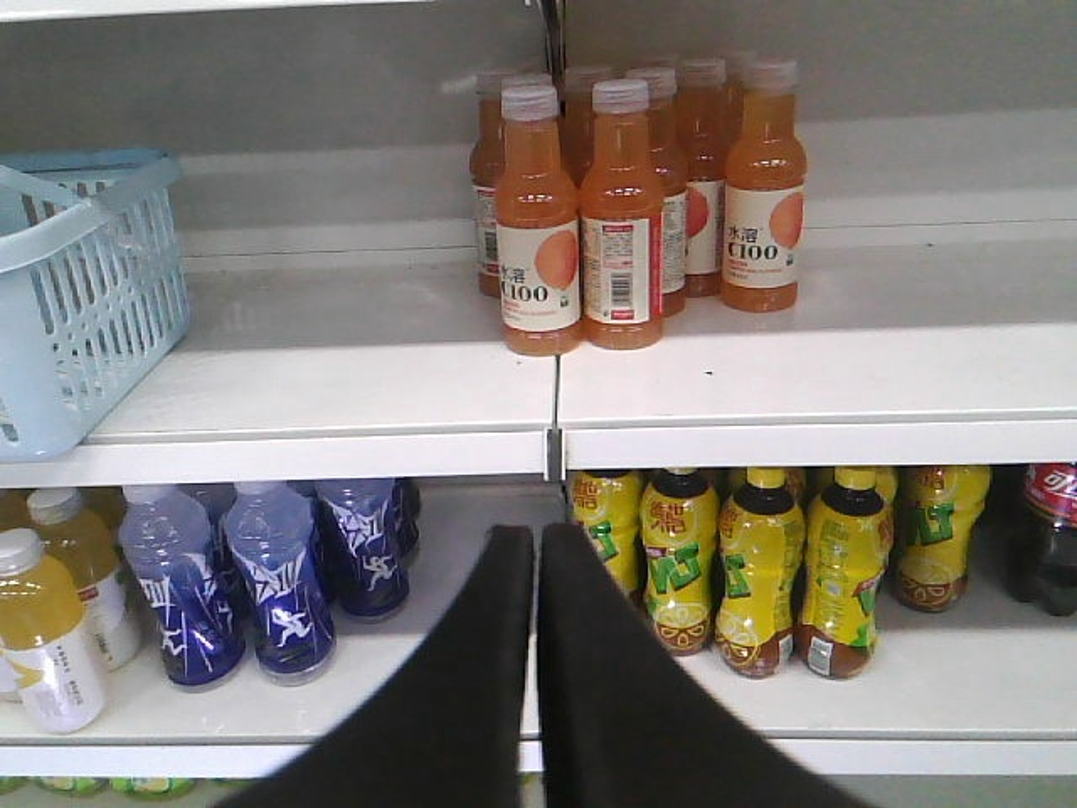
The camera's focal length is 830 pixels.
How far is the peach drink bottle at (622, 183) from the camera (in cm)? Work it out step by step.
Physical span ≈ 19.8 cm
Opposite edges: (622, 79), (622, 349)
Span in the image = 349 - 79 = 270 px
Distance = focal length × physical span / span in the image = 830 × 19.8 / 270 = 60.9 cm
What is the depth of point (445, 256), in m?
0.860
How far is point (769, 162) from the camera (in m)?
0.659
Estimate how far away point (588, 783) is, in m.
0.061
